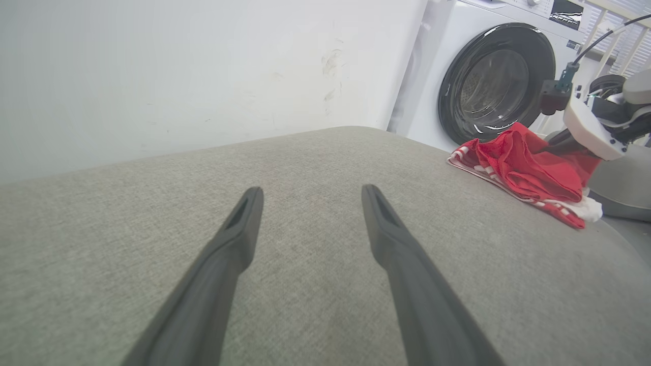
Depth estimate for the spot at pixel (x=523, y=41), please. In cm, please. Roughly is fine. Close to 92cm.
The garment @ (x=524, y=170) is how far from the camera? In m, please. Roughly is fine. Looks like 0.33m.
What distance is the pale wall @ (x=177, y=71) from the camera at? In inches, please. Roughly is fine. I'd say 15in.
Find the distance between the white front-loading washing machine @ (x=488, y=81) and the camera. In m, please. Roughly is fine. Maybe 1.05m.
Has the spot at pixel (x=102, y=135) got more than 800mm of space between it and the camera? no
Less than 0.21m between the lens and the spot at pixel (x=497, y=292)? yes
